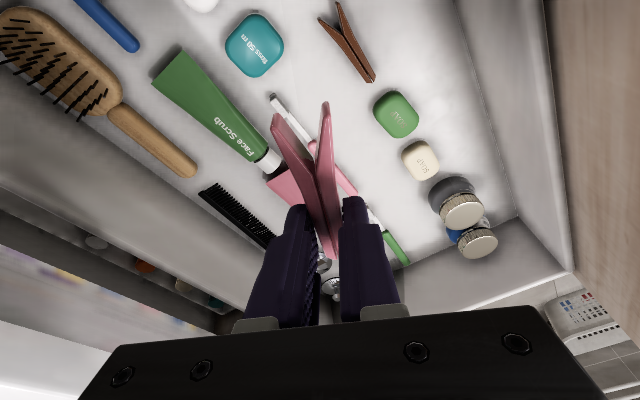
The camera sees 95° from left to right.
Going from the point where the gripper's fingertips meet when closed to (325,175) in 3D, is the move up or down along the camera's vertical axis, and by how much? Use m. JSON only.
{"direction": "up", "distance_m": 0.023}

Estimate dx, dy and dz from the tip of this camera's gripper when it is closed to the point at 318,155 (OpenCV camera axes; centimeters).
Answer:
(-0.6, -3.0, -3.6)

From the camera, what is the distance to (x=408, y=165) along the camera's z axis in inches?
14.85

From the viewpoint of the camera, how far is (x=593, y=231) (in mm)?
299

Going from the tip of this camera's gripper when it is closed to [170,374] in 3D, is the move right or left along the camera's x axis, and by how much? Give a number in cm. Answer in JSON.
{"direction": "left", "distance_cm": 3.6}

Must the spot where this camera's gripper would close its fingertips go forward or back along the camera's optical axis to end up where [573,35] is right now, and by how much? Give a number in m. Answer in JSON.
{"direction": "forward", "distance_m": 0.029}

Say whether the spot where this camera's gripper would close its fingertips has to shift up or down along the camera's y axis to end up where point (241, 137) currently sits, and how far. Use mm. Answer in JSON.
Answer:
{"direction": "up", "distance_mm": 80}

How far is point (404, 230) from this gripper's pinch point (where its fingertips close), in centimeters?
36.1

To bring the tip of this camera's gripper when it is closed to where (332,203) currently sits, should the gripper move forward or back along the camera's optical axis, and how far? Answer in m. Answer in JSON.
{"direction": "back", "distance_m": 0.022}

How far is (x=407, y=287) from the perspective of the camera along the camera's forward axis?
0.525 meters

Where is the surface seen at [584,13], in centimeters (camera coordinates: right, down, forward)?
(14.9, -10.5, 16.5)

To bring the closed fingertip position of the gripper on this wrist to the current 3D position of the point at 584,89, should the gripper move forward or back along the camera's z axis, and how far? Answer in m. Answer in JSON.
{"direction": "forward", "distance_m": 0.046}

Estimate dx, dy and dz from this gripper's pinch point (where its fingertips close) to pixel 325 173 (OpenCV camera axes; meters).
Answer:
(-0.003, -0.023, -0.032)

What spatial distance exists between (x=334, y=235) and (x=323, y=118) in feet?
0.197

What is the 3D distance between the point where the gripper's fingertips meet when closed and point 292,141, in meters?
0.053

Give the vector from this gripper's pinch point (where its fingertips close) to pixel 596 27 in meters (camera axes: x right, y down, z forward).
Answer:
(0.148, -0.108, 0.010)

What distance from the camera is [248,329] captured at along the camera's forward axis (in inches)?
3.08

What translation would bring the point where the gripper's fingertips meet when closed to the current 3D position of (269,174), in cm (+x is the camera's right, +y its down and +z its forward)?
(-7.2, -4.6, 23.3)
